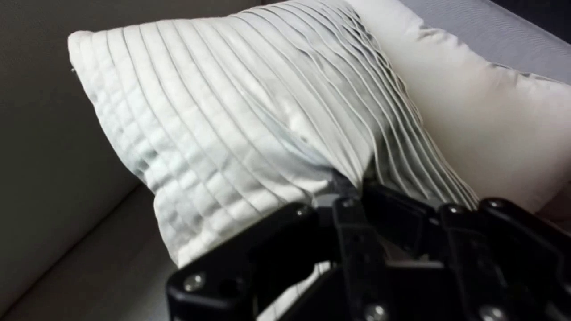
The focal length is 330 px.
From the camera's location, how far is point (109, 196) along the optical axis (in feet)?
1.599

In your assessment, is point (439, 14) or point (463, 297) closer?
point (463, 297)

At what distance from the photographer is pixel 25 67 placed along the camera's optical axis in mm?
304

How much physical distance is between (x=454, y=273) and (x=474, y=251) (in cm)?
1.5

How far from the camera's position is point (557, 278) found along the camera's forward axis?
0.299 ft

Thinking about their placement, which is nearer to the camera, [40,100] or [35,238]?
[40,100]

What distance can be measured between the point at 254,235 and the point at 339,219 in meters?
0.031

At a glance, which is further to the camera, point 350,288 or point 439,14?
point 439,14

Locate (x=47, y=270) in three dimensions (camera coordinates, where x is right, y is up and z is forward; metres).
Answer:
(-0.345, -0.158, 0.471)

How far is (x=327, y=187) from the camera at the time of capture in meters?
0.148

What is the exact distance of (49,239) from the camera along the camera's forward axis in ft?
1.437

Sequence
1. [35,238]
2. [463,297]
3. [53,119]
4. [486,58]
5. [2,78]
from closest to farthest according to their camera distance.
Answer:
1. [463,297]
2. [2,78]
3. [53,119]
4. [35,238]
5. [486,58]

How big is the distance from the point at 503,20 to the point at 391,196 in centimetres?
56.2

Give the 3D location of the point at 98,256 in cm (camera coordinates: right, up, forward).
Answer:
(-27.8, -14.0, 47.9)

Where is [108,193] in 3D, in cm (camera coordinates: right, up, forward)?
(-26.4, -4.8, 48.1)

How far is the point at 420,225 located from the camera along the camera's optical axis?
105 mm

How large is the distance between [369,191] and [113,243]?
0.467 meters

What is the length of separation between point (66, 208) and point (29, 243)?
0.187 ft

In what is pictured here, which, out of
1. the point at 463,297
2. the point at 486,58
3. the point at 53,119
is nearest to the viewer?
the point at 463,297

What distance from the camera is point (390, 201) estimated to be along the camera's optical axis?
0.130m

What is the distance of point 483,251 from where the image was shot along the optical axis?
9.2cm

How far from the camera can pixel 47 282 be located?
466mm

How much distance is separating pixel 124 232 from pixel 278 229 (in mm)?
462
